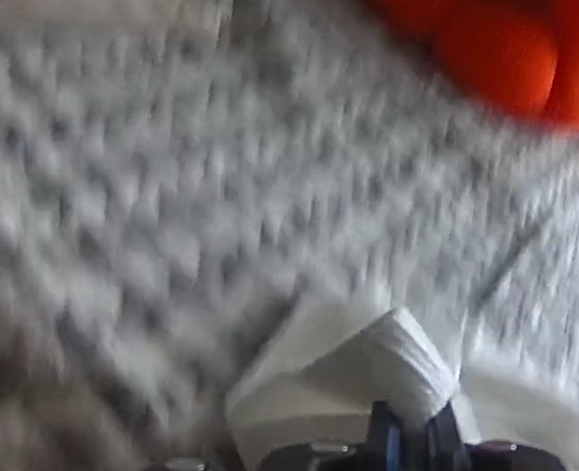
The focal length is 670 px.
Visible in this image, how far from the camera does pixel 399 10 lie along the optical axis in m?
0.58

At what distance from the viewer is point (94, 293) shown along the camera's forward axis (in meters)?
0.26

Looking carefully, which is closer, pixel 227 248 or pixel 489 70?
pixel 227 248

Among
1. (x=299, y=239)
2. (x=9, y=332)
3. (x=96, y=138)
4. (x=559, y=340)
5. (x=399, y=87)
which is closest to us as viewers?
(x=9, y=332)

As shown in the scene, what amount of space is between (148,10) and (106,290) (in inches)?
7.14

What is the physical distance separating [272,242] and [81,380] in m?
0.15

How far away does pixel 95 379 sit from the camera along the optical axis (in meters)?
0.22

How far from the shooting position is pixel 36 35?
339mm

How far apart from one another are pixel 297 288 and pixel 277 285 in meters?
0.01

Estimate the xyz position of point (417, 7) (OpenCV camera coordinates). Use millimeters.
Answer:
(110, -207, 571)

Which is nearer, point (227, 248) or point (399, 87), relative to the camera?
point (227, 248)

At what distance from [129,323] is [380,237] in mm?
179

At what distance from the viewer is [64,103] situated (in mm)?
320

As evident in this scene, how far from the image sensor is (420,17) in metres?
0.57

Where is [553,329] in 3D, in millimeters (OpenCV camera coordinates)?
(167, 60, 399)

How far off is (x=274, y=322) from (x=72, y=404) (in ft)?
0.38

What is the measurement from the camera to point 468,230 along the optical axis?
17.66 inches

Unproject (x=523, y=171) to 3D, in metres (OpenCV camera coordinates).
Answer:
(0.208, -0.058, 0.570)

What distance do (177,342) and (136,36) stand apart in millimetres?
213

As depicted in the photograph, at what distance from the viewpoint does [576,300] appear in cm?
44.1

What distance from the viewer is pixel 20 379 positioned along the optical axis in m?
0.21

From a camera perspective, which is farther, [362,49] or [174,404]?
[362,49]

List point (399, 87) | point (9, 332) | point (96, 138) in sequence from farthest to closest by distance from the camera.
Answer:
point (399, 87) > point (96, 138) > point (9, 332)
